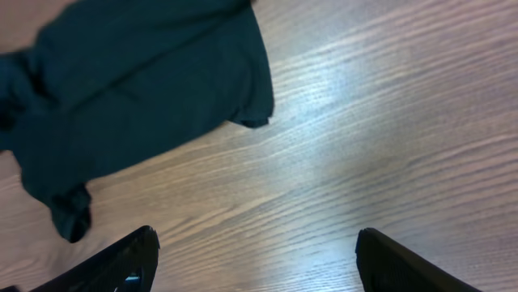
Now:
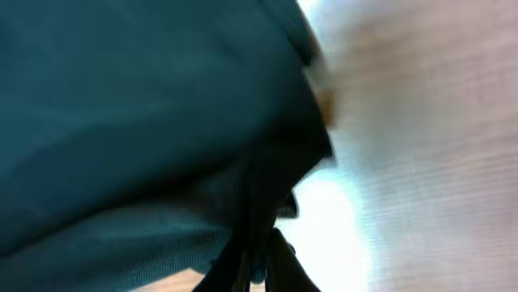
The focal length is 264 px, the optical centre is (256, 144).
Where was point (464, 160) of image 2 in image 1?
[371, 100]
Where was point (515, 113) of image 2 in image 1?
[384, 78]
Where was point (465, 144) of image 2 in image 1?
[370, 93]
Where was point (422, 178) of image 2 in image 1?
[355, 111]
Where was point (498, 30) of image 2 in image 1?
[370, 48]
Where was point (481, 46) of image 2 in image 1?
[366, 53]
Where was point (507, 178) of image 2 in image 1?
[390, 108]
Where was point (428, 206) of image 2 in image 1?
[361, 126]
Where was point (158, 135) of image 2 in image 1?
[235, 93]
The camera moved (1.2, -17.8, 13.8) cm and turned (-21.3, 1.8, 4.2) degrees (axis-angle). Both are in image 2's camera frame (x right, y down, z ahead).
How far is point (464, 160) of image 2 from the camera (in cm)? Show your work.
In image 1: (371, 100)
Lens distortion: small
With the camera's turn undone = (371, 100) rotated by (21.3, -1.8, -4.2) degrees = (370, -21)
Disparity in y = -21 - 160 = -181 px
Pixels from centre = -21 - 144 = -165 px
Depth = (focal length * move down - pixels from centre * move ahead) / disparity = (264 * (-17.8) - (-165) * 13.8) / (-181) = (-4699.2 - (-2277)) / (-181) = -2422.2 / (-181) = 13.4 cm
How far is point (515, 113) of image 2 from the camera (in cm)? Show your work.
In image 1: (384, 78)
Lens distortion: small
With the camera's turn undone = (384, 78) rotated by (21.3, -1.8, -4.2) degrees = (388, -52)
Disparity in y = -52 - 113 = -165 px
Pixels from centre = -52 - 144 = -196 px
Depth = (focal length * move down - pixels from centre * move ahead) / disparity = (264 * (-17.8) - (-196) * 13.8) / (-165) = (-4699.2 - (-2704.8)) / (-165) = -1994.4 / (-165) = 12.1 cm
